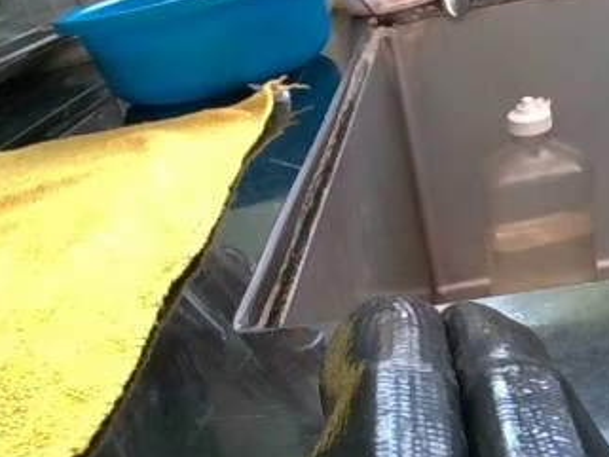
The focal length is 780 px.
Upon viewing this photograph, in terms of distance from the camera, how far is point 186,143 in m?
0.382

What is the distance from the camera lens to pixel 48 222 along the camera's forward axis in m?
0.316

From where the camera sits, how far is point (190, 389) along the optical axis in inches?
7.22

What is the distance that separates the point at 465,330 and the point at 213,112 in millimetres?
342

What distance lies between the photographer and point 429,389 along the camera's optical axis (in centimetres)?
6.9

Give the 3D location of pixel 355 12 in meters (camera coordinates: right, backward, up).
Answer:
(0.041, -0.597, 0.162)

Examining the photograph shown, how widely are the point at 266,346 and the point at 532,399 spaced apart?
0.129 meters

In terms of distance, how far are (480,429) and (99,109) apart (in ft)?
1.606

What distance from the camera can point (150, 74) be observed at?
0.463 metres

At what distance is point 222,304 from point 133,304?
0.026 meters

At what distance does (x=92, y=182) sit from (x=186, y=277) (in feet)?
0.416

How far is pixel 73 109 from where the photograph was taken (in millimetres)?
541

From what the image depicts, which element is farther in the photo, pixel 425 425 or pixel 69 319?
pixel 69 319

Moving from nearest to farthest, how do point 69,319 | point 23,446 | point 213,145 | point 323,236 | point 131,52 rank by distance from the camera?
point 23,446
point 69,319
point 323,236
point 213,145
point 131,52

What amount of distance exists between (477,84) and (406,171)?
8.8 cm

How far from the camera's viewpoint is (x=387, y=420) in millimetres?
64

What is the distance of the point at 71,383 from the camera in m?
0.195

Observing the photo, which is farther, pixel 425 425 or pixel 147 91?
pixel 147 91

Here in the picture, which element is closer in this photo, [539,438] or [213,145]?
[539,438]

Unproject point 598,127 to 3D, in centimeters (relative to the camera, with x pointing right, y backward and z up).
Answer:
(22.5, -57.7, 7.7)

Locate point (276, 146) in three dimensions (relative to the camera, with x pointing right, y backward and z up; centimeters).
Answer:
(-1.2, -35.7, 3.6)

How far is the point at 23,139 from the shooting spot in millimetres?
496

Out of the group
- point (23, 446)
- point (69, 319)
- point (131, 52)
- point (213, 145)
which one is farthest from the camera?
point (131, 52)
